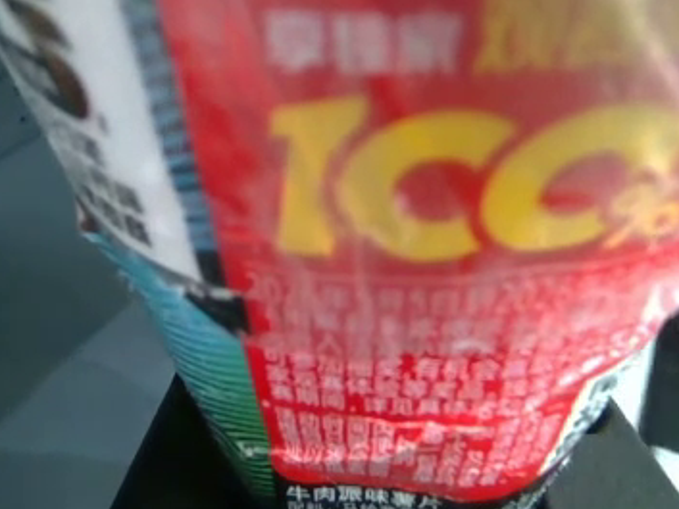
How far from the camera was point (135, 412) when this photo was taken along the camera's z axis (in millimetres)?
320

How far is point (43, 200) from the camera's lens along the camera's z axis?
410mm

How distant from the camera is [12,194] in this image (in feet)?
1.34

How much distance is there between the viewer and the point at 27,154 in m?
0.43

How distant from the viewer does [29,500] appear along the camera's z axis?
0.28 meters

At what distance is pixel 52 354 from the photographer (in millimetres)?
335

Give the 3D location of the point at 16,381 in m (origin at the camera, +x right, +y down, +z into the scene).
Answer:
(-0.169, 0.066, 0.320)

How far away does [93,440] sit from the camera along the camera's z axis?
304mm

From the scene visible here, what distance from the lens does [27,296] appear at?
1.172ft

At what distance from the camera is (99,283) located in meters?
0.38

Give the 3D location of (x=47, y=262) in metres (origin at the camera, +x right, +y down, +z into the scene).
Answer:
(-0.179, 0.005, 0.377)

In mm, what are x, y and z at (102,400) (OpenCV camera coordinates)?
(-124, 76, 321)
